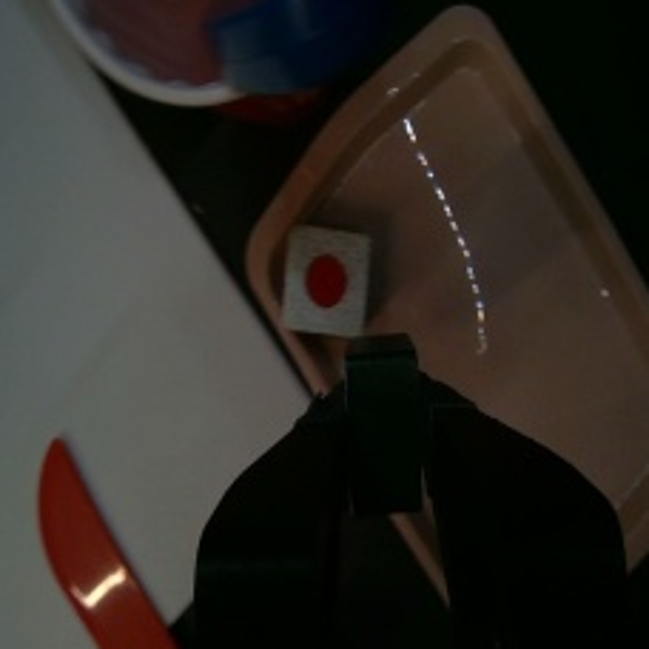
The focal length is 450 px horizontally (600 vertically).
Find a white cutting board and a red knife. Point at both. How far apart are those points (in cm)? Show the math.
White cutting board: at (120, 334), depth ≈ 23.3 cm
Red knife: at (92, 567), depth ≈ 24.2 cm
Difference across the image ≈ 9.8 cm
Depth difference = 24.2 - 23.3 = 0.9 cm
Straight-line distance = √(difference across the image² + depth difference²) = √(9.8² + 0.9²) = 9.8 cm
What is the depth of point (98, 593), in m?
0.243
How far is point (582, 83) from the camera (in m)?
0.209
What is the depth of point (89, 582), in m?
0.242
